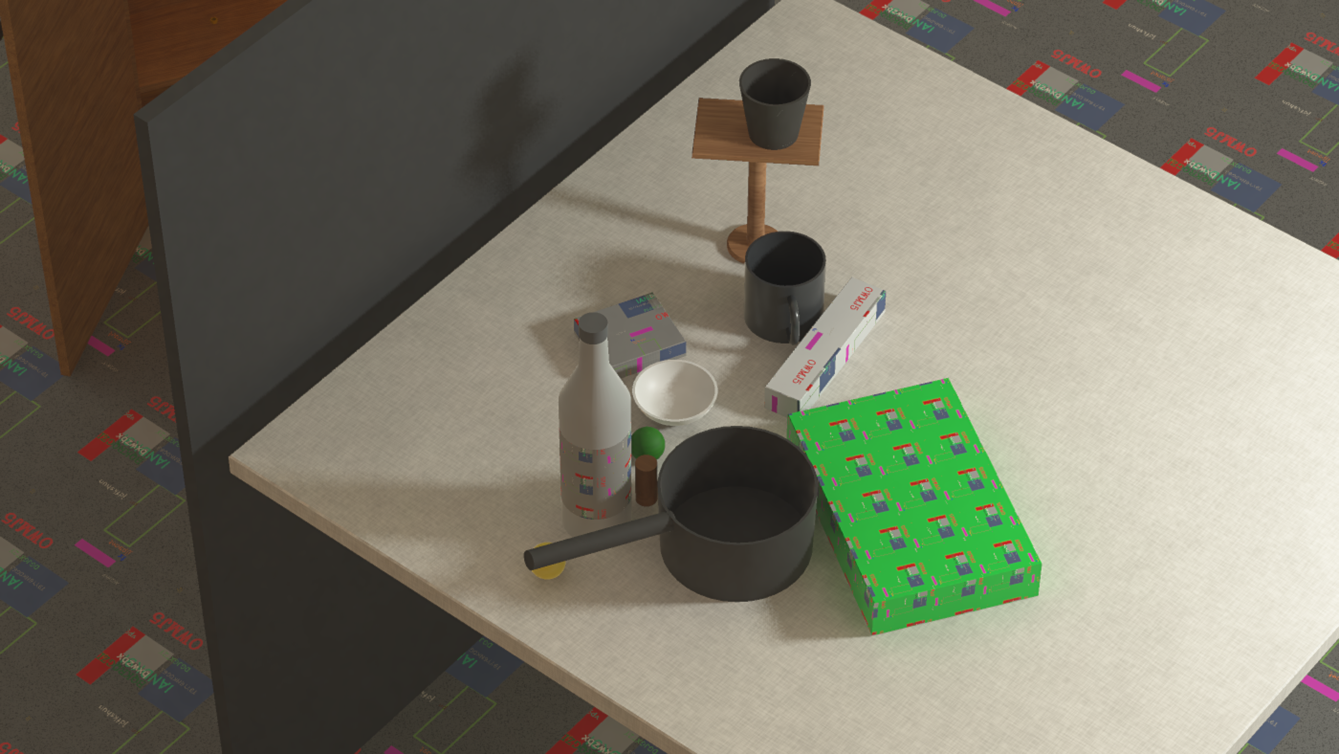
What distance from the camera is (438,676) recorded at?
4801 mm

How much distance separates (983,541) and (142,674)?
139.1cm

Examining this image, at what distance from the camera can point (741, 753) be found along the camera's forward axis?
3.76 metres

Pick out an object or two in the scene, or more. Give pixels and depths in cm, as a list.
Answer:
- bottle (594, 437): 383.2 cm
- bowl (674, 391): 410.5 cm

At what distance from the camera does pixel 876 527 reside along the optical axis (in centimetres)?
389.9

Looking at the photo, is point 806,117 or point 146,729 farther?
point 146,729

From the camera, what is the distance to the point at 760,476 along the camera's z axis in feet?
13.09

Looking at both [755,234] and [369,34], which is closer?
[369,34]

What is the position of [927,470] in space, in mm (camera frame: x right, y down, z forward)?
(277, 100, 3956)

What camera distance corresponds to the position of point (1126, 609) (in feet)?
12.77

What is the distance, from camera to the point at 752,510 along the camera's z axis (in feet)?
13.07

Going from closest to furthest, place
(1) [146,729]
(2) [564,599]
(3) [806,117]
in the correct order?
1. (2) [564,599]
2. (3) [806,117]
3. (1) [146,729]

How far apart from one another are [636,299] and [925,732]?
0.68 m

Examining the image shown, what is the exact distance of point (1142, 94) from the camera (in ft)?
18.35

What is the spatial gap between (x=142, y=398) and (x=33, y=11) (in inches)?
25.05

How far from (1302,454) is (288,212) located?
1143mm

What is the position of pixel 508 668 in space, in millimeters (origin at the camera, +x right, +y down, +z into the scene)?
(-211, 381, 4812)

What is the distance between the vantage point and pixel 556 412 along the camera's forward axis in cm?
408.8
